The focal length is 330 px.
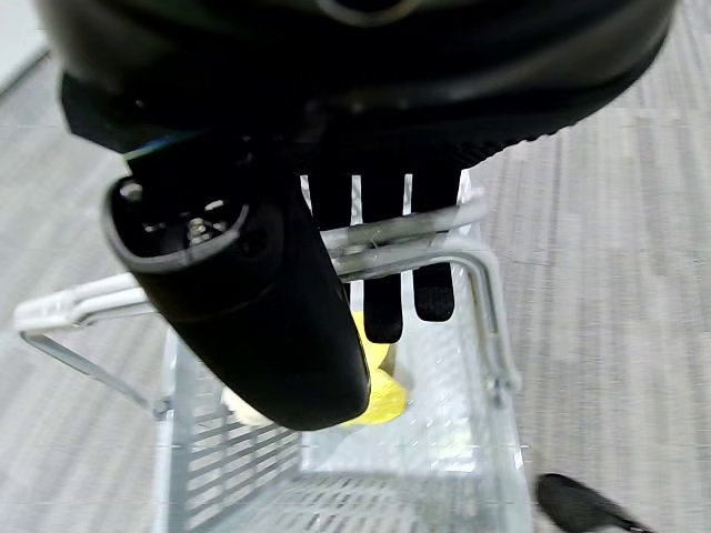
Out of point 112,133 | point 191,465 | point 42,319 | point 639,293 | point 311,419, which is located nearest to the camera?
point 112,133

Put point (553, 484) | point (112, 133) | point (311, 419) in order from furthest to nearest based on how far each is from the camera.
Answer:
1. point (553, 484)
2. point (311, 419)
3. point (112, 133)

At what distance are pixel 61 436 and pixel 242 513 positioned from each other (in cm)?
68.9

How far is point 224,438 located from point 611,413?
58.8 cm

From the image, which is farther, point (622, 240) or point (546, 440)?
point (622, 240)

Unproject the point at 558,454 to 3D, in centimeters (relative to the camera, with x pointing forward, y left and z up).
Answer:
(52.9, -32.1, -27.9)

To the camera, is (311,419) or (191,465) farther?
(191,465)

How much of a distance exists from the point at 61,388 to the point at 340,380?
39.08 inches

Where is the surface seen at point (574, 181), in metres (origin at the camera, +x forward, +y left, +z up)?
(0.791, -0.518, 0.228)

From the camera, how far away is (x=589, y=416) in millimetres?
545

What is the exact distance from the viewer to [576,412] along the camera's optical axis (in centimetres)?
55.2

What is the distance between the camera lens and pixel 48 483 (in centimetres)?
66.8

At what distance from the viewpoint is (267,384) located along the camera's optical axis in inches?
2.92

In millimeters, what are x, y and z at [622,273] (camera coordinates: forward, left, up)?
(654, -522, 9)

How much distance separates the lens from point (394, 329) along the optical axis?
0.13 metres

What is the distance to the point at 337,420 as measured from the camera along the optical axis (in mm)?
93

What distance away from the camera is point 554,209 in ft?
2.49

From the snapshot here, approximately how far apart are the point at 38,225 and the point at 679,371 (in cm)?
172.2

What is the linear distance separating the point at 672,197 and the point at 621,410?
0.50 meters

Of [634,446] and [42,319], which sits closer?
[42,319]

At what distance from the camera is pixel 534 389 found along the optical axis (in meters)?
0.58

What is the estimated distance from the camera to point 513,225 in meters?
0.76

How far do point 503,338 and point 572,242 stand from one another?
682mm
